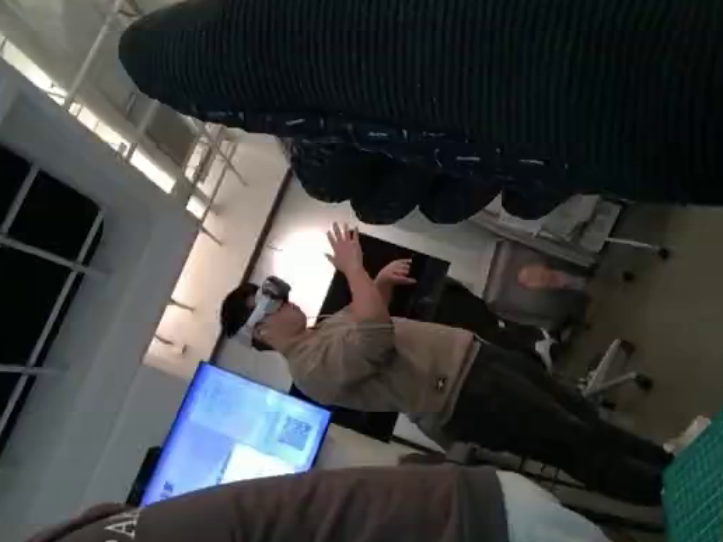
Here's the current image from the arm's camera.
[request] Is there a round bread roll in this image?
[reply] No.
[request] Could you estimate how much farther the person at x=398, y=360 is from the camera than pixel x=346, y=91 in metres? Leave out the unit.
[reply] 1.34
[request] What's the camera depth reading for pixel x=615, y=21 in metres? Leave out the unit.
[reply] 0.07
